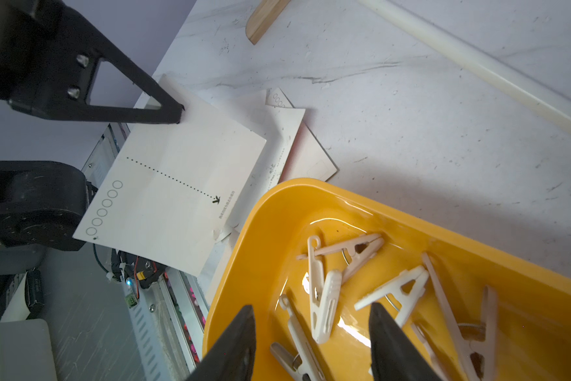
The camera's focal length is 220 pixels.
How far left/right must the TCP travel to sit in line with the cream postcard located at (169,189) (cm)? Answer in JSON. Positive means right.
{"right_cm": -12.7}
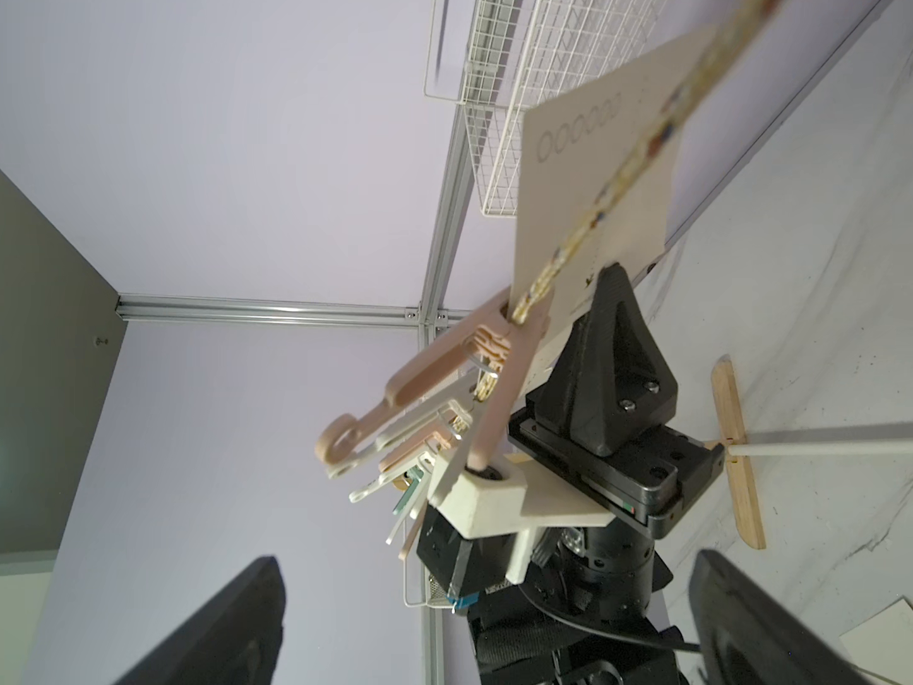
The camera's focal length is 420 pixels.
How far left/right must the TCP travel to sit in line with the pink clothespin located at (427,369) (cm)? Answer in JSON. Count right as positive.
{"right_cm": -1.7}
